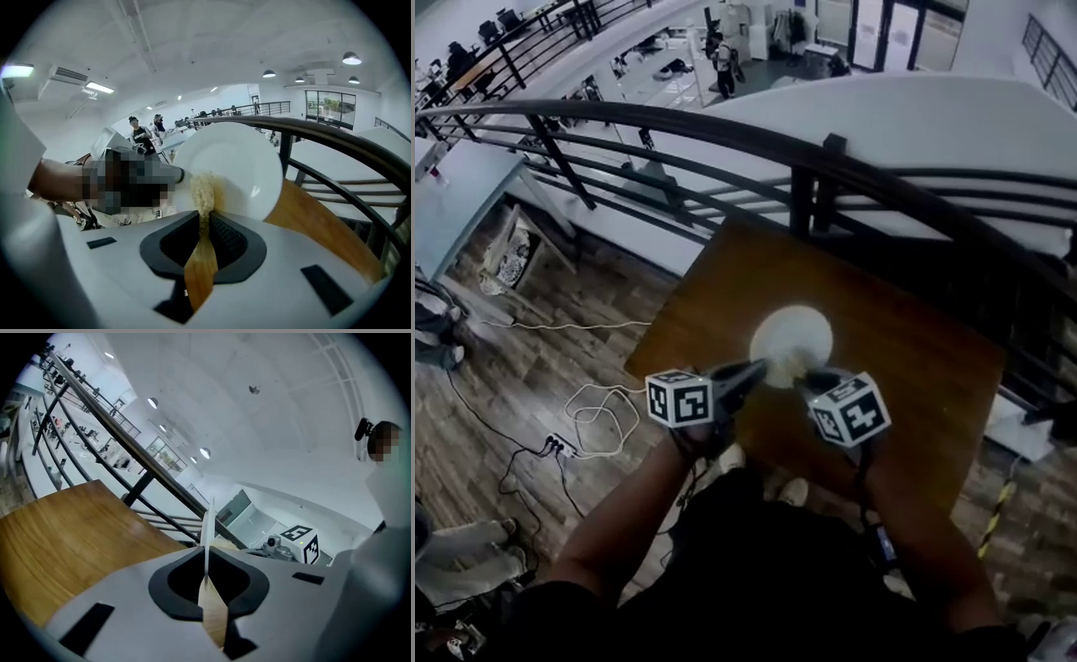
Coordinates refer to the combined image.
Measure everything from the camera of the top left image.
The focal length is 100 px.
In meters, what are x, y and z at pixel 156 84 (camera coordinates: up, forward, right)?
(3.325, 3.103, -1.927)

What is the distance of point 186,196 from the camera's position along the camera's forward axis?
0.437ft

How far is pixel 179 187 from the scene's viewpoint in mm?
140

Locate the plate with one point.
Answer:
[235,167]

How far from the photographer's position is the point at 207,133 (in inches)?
5.23

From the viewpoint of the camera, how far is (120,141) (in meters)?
0.140

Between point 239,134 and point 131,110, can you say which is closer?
point 239,134

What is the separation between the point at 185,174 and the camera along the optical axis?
14.1 cm

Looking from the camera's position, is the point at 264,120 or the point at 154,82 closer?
the point at 264,120

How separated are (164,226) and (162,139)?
4124 millimetres

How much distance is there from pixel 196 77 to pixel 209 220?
4.938 m

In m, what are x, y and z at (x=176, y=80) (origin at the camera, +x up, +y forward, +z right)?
(3.501, 3.212, -1.108)

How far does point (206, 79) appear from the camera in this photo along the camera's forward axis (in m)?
3.468

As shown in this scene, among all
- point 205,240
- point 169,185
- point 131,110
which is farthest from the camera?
point 131,110

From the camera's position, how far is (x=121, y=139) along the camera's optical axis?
14.2 centimetres

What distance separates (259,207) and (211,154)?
9.9 centimetres

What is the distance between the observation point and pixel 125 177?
95mm

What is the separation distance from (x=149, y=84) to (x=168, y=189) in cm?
487.0
